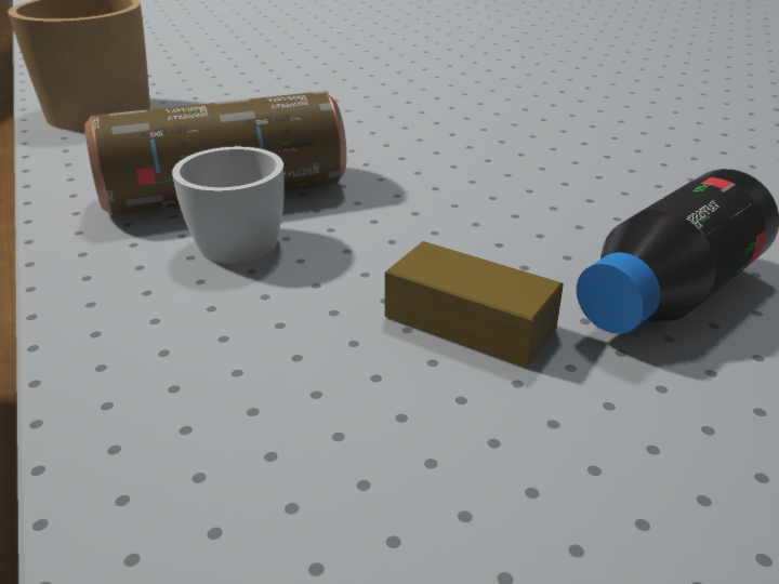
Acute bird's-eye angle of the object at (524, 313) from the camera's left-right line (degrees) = 32 deg
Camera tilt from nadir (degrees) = 57 deg
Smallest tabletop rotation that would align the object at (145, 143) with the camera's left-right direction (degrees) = 19 deg
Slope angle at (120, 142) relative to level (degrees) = 45 deg
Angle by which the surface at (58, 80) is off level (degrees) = 85 deg
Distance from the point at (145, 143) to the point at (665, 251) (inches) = 10.1 inches
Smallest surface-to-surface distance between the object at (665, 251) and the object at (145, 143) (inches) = 6.2 inches
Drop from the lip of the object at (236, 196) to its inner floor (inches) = 1.3 inches
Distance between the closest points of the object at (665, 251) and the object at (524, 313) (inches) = 0.2 inches
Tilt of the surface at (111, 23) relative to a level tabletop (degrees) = 88 deg
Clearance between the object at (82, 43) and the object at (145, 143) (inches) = 4.1 inches
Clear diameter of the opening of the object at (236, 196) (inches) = 1.8 inches
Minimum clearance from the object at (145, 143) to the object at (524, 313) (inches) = 4.0 inches
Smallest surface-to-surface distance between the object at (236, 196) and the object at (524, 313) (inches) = 2.9 inches
